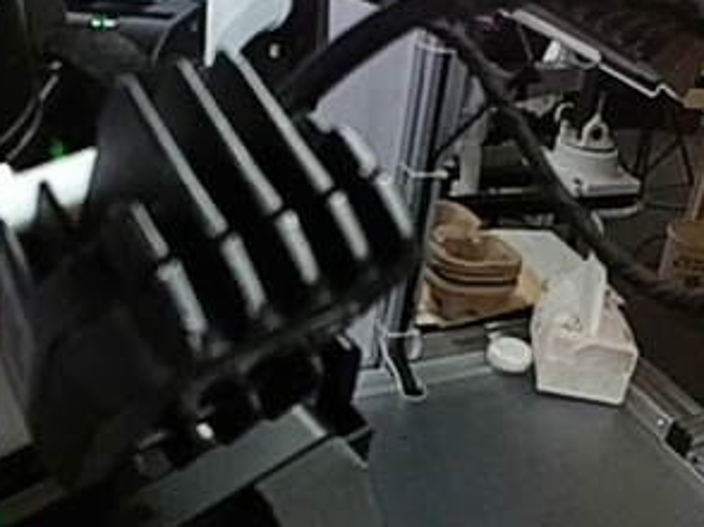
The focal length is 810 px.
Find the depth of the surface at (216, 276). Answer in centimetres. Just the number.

6.1

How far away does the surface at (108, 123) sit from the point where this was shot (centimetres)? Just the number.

6.4

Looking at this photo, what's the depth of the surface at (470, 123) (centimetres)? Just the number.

71.1

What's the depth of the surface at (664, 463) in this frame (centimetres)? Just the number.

72.0

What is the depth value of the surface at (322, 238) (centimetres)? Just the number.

6.6

